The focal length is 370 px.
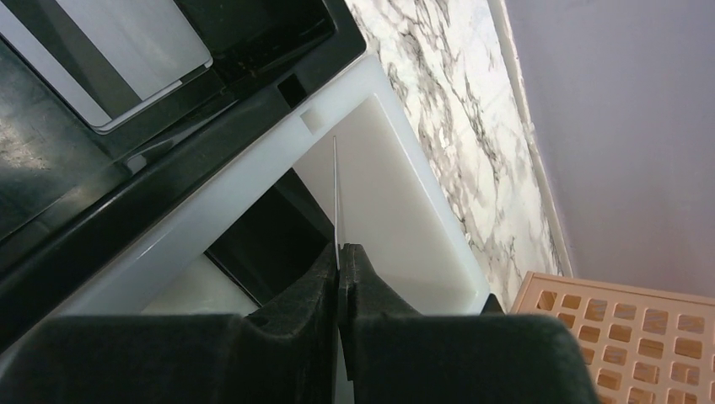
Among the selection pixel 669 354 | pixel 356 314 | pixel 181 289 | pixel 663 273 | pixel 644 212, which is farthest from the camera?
pixel 663 273

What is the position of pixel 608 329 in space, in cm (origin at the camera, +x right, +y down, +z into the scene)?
(20.7, 10.4, 30.1)

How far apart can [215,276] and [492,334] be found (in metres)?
0.15

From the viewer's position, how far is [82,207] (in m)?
0.13

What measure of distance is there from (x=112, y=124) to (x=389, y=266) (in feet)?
0.44

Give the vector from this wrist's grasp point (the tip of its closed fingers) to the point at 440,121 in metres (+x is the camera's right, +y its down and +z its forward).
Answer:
(0.067, -0.081, 0.125)

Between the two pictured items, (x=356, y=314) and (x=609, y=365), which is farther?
(x=609, y=365)

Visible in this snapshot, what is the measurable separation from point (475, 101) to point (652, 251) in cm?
28.3

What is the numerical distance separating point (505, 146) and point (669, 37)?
146mm

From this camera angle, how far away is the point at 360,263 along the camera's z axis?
0.380 ft

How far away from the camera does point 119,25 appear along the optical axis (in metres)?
0.13

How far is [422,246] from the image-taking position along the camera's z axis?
15.9 cm

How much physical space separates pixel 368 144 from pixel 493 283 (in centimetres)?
25.0

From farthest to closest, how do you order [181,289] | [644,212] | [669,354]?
[644,212]
[669,354]
[181,289]

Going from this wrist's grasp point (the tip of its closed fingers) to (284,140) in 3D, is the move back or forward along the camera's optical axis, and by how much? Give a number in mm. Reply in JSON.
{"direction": "back", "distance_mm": 53}

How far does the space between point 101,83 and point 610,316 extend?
38.0cm

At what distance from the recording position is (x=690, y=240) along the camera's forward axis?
0.37m

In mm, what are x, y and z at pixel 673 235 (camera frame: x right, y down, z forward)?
(328, 32, 378)

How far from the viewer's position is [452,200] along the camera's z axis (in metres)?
0.28

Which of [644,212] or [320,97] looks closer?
[320,97]

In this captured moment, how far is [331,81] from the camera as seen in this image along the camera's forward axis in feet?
0.35

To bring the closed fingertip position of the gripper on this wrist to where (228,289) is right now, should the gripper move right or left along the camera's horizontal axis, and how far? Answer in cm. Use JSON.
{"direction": "left", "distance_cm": 5.3}

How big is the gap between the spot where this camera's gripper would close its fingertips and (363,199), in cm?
2.4

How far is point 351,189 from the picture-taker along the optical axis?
0.517 feet

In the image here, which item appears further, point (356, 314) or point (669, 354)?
point (669, 354)

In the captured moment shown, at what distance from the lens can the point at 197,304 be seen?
0.508ft

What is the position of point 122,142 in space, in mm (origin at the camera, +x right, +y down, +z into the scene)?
(-87, -23, 133)
